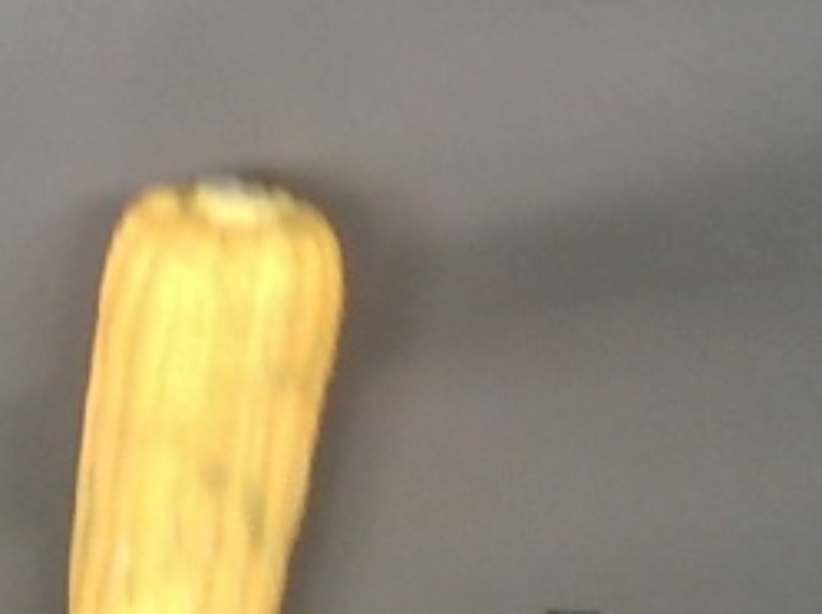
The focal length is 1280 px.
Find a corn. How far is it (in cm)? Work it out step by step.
Position in the image: (222, 288)
Edges: (77, 497), (300, 526)
Size in the image = sqrt((300 - 77)^2 + (526 - 497)^2) = 225 px
Real size ≈ 4.9 cm
Depth = focal length * real size / size in the image = 1280 * 4.9 / 225 = 27.9 cm
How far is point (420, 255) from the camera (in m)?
0.296
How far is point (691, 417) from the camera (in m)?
0.304
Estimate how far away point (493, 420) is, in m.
0.306
